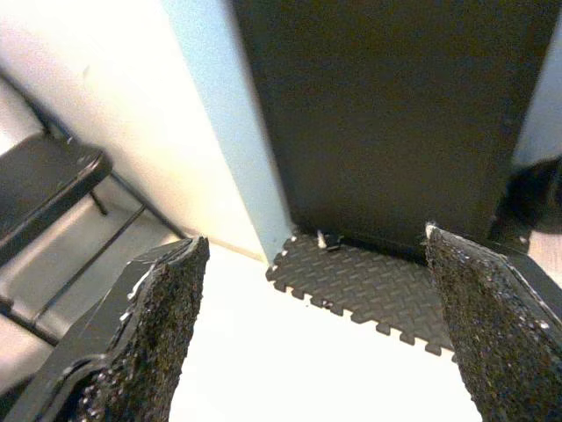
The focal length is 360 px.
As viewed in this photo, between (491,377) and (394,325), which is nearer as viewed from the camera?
(491,377)

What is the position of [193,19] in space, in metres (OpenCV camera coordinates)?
(-0.134, -0.284, 0.534)

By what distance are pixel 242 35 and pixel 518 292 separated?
0.62 m

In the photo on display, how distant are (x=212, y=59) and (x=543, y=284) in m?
0.60

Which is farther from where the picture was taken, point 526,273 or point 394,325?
point 394,325

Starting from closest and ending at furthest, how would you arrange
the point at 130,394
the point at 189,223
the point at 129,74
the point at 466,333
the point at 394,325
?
the point at 130,394, the point at 466,333, the point at 129,74, the point at 394,325, the point at 189,223

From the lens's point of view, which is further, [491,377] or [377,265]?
[377,265]

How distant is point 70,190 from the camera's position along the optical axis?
0.83m

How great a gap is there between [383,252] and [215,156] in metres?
0.47

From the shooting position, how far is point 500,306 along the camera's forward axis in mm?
69

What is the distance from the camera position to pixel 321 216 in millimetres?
887

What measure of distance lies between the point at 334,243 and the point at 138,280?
872mm

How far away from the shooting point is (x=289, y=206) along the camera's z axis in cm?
91.6

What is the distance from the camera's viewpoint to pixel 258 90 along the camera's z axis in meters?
0.67

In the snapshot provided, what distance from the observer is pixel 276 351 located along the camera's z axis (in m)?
0.84

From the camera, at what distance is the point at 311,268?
940 mm

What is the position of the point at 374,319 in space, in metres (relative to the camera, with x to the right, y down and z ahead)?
(0.204, 0.245, 0.797)

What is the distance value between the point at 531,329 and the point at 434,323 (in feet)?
2.55

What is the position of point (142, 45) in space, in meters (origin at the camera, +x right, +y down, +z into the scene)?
(-0.221, -0.259, 0.562)

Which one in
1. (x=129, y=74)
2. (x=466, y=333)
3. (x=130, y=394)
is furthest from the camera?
(x=129, y=74)

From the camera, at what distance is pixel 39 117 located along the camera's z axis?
932 millimetres

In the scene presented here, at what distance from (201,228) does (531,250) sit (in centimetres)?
83.8

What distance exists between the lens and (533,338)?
61 mm
